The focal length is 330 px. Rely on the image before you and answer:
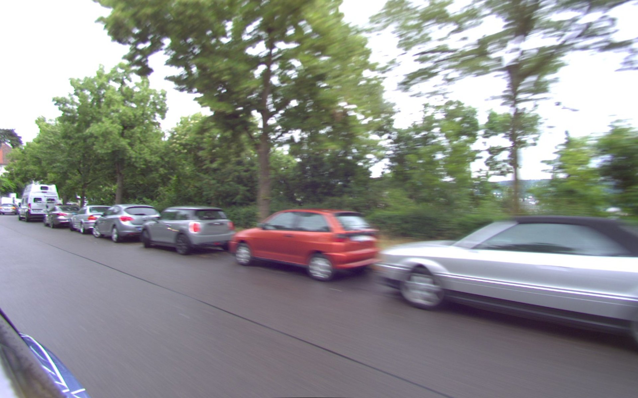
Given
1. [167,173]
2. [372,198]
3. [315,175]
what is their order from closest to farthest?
[372,198]
[315,175]
[167,173]

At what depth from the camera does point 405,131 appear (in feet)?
51.5

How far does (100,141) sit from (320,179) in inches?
480

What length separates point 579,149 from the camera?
10.9 metres

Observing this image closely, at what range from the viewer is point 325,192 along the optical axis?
17.9 meters

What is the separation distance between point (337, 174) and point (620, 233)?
1374cm

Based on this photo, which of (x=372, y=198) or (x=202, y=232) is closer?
(x=202, y=232)

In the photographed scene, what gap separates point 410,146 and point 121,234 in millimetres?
13148

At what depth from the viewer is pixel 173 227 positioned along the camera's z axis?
32.5ft

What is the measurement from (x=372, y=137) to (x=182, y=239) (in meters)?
7.44

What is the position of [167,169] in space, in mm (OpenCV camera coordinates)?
(-10628, -2016, 24080)

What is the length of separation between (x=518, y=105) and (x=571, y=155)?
22.8 feet

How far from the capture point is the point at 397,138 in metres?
16.0

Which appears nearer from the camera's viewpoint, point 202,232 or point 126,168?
point 202,232

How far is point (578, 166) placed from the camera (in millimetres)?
12157

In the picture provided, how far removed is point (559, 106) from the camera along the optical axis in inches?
289

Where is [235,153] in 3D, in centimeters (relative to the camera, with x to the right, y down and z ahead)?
(-308, -172, 1302)

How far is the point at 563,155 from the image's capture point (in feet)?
48.6

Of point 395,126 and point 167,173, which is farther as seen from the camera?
point 167,173

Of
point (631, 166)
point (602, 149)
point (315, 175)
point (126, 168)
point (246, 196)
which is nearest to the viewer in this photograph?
point (631, 166)

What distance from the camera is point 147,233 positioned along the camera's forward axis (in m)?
11.0

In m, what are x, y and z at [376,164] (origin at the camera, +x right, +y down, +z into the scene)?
(3.26, -1.70, 17.37)

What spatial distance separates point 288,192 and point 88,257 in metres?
9.73
